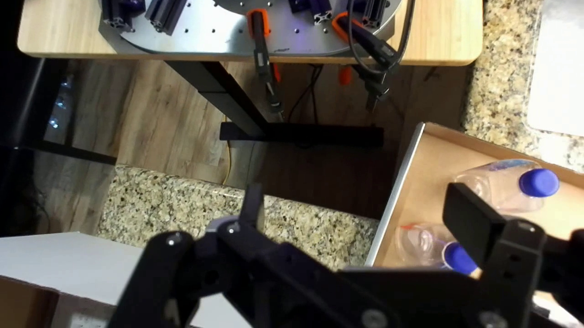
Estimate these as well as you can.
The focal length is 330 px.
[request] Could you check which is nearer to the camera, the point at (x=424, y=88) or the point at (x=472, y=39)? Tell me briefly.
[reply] The point at (x=472, y=39) is nearer.
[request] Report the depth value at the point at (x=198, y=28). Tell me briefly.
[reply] About 18.9 inches.
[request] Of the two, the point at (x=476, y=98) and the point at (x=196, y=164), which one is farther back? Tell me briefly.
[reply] The point at (x=196, y=164) is farther.
